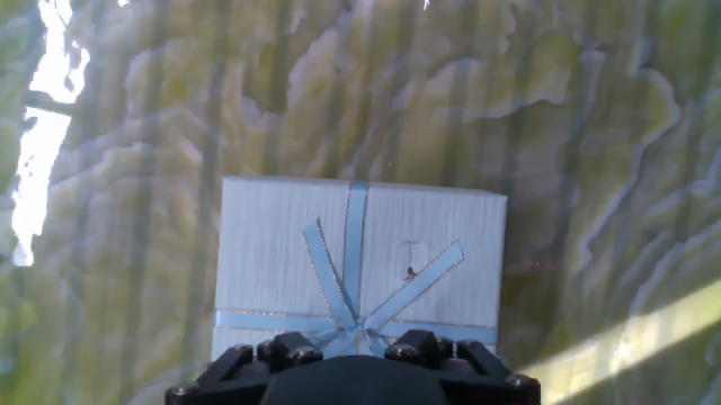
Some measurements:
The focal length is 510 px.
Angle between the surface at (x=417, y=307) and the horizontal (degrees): 2°
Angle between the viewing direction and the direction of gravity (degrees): 4°
